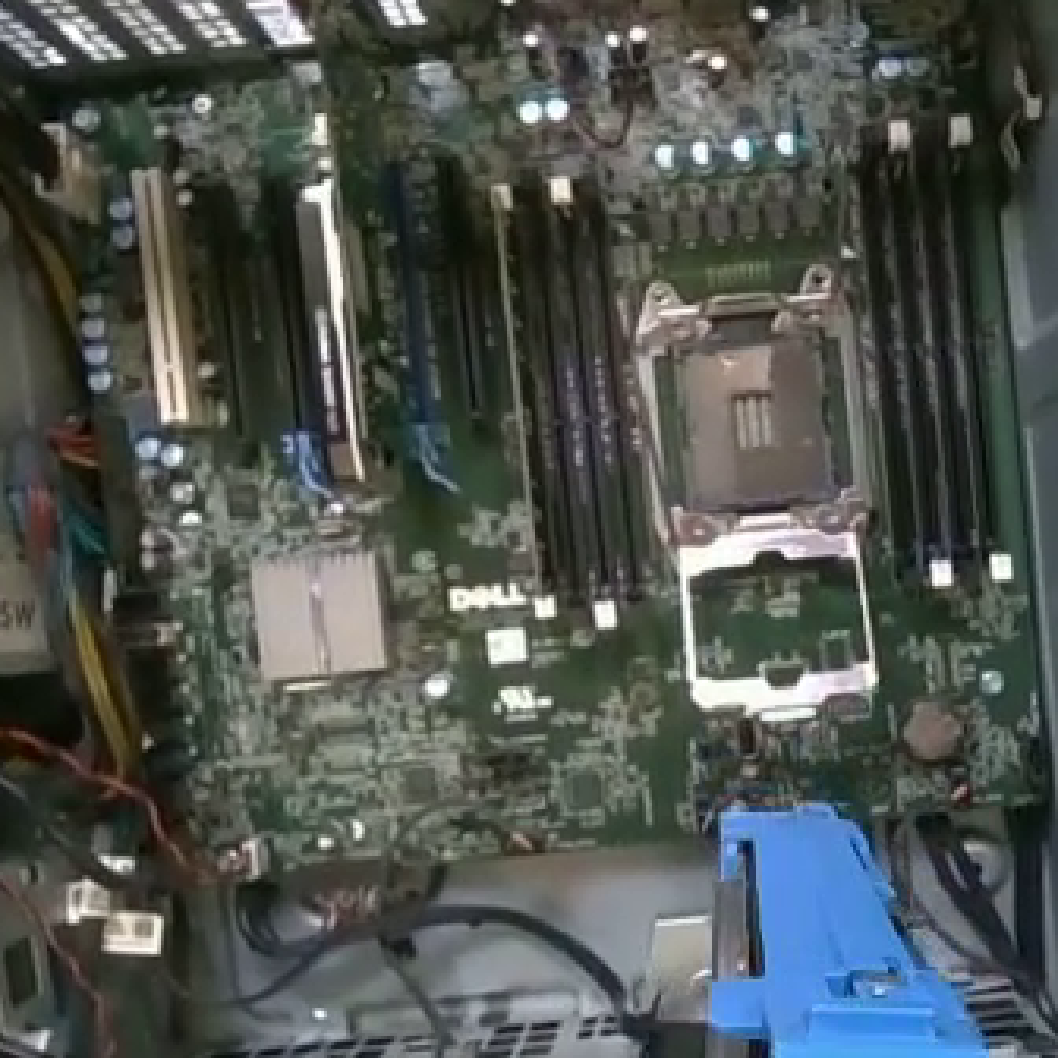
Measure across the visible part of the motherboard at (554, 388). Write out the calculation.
Physical size ≈ 31.5 cm
Endpoints: (101, 427), (1004, 350)
Size in pixels = √((1004 - 101)² + (427 - 350)²) = 906 px
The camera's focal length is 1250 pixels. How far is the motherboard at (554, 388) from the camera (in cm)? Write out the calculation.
Depth = focal length × physical size / size in pixels = 1250 × 31.5 / 906 = 43.5 cm
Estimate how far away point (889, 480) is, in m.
0.437
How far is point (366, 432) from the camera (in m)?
0.371
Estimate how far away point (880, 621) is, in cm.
44.3
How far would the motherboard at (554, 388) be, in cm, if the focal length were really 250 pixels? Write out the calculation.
Depth = focal length × physical size / size in pixels = 250 × 31.5 / 906 = 8.7 cm
